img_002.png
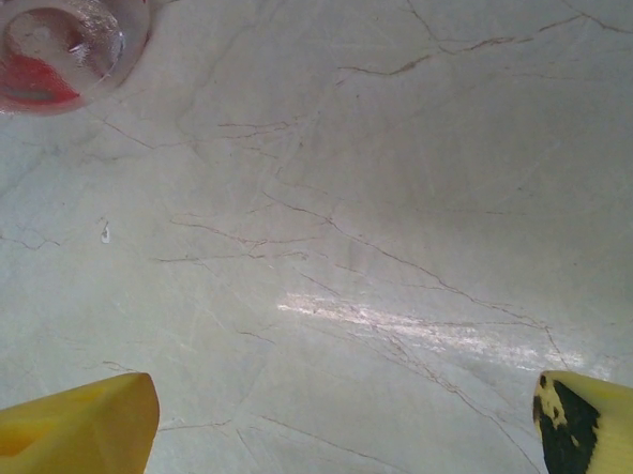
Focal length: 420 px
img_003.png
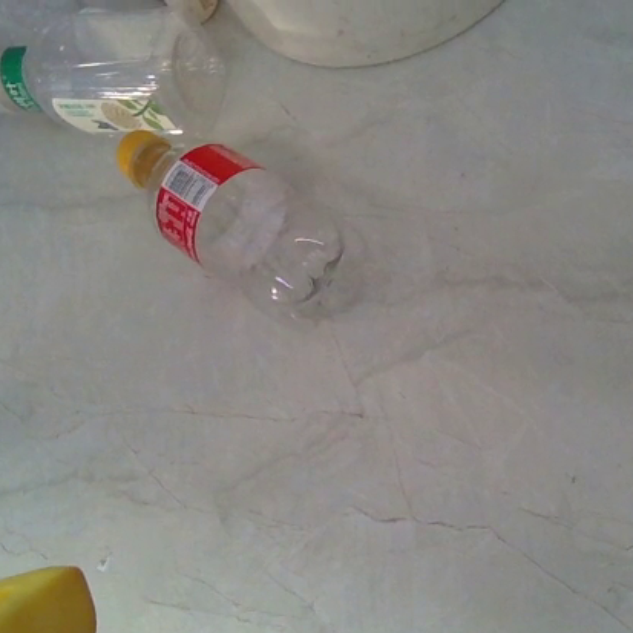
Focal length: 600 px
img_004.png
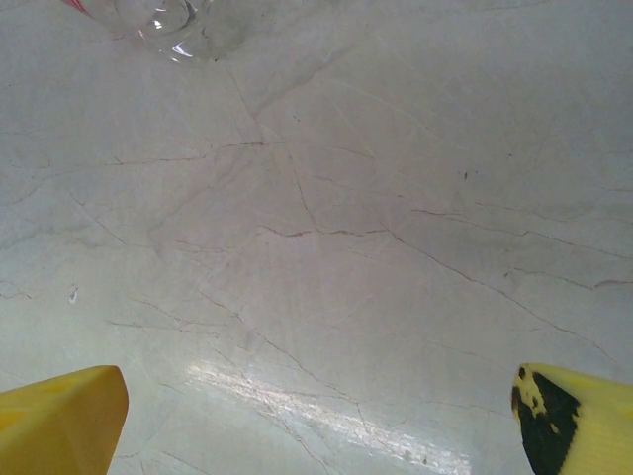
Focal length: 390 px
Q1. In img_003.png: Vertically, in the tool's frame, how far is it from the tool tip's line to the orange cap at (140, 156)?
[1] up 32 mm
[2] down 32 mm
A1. 1

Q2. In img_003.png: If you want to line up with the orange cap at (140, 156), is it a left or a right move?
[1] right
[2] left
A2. 2

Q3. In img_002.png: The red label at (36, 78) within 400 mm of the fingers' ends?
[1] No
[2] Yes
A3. 2

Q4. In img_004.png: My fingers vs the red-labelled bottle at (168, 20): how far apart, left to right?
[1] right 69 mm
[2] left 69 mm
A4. 2

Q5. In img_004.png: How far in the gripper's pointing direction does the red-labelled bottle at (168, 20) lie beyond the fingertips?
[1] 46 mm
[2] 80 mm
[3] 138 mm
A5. 3

